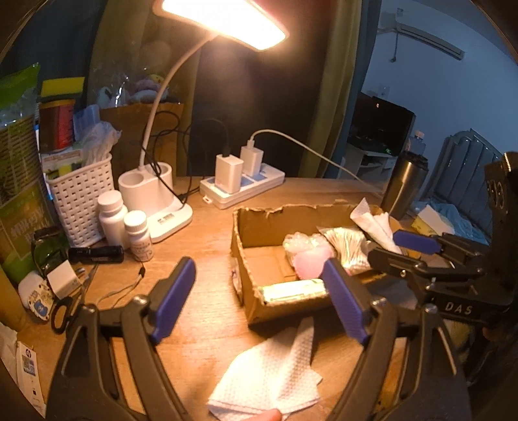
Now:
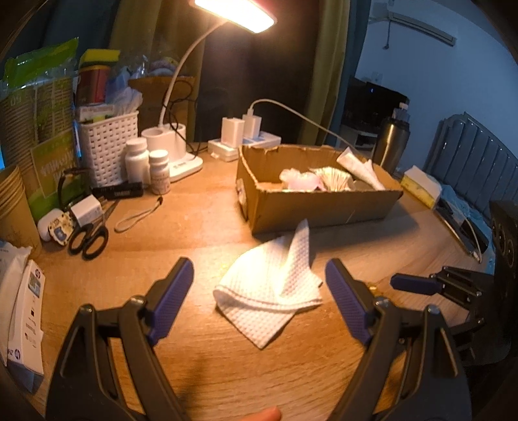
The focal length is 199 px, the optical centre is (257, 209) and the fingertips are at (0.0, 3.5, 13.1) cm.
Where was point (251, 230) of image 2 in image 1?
[248, 321]
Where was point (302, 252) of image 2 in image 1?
[303, 354]
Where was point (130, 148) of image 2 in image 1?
[103, 208]
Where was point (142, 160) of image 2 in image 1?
[118, 221]
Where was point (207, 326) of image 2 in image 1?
out of view
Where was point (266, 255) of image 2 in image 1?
[264, 358]
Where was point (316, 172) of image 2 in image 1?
[326, 232]
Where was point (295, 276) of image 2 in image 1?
[294, 379]
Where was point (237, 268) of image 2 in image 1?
[231, 375]
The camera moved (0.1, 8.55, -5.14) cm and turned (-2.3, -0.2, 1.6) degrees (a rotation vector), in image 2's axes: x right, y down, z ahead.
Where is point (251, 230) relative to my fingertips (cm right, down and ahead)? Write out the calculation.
Same point in image 1: (248, 321)
Lens distortion: too large to triangulate
Depth ~ 23.8 cm
Right of the camera = (x - centre x) * depth / focal length = (251 - 257) * 23.8 / 199 = -0.7 cm
Down from the camera = (y - centre y) * depth / focal length = (230 - 209) * 23.8 / 199 = 2.5 cm
From the fingertips = (right, down, depth) - fingertips = (-0.7, 2.5, 23.8) - (0.0, 3.5, 13.1) = (-0.7, -1.0, 10.7) cm
Would closing now pinch that exact spot? no
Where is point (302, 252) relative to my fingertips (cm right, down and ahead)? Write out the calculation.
Same point in image 1: (303, 354)
Lens distortion: too large to triangulate
Depth ~ 20.6 cm
Right of the camera ~ 4.8 cm
Down from the camera ~ 4.6 cm
From the fingertips = (right, down, depth) - fingertips = (4.8, 4.6, 20.6) - (0.0, 3.5, 13.1) = (4.8, 1.1, 7.5) cm
Would closing now pinch that exact spot? no
